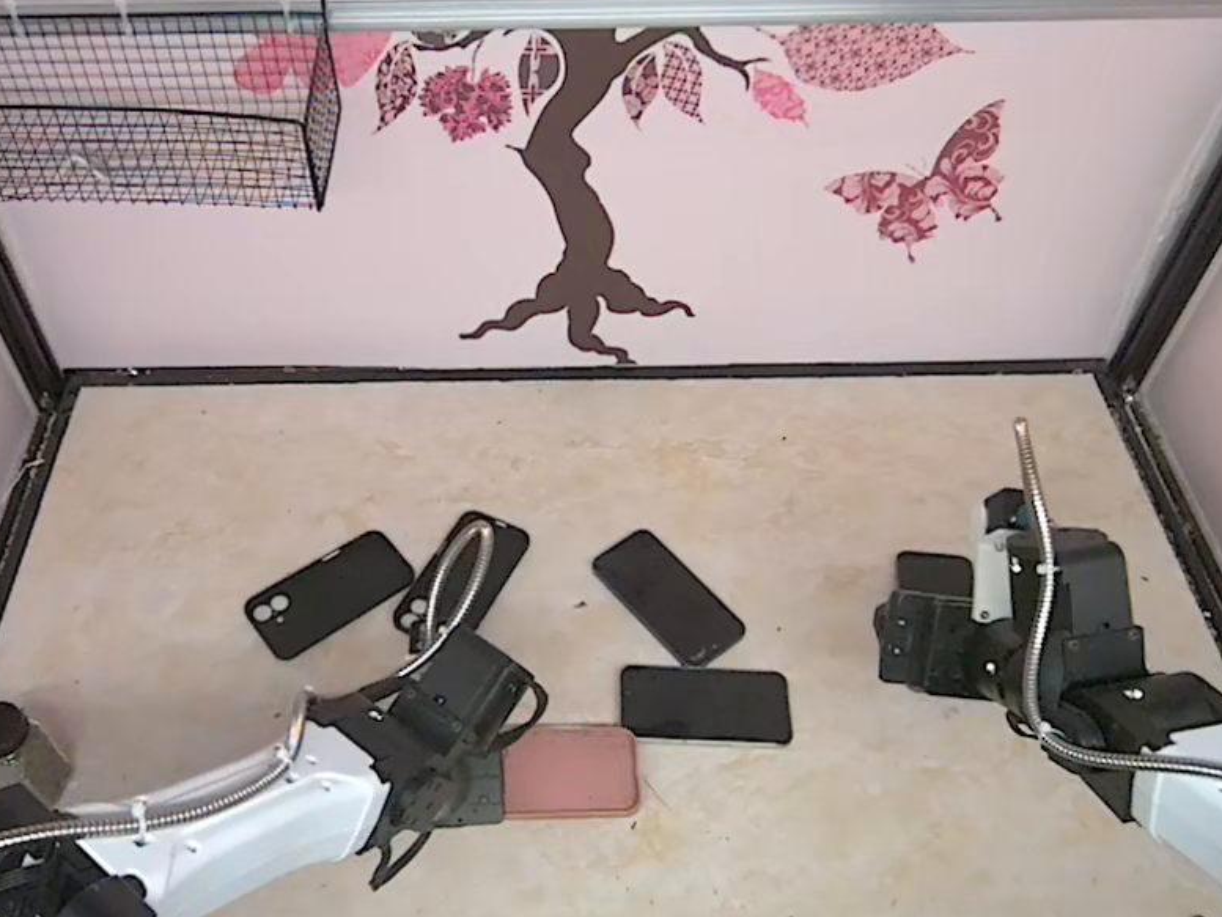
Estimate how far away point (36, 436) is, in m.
1.243
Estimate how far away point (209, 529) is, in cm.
111.3
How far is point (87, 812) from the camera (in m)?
0.489
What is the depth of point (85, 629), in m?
1.033
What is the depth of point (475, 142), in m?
1.080
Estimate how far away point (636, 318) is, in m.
1.240
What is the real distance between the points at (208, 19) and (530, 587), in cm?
56.1
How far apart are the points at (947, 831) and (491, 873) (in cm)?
36.7
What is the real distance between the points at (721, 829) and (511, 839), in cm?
16.8
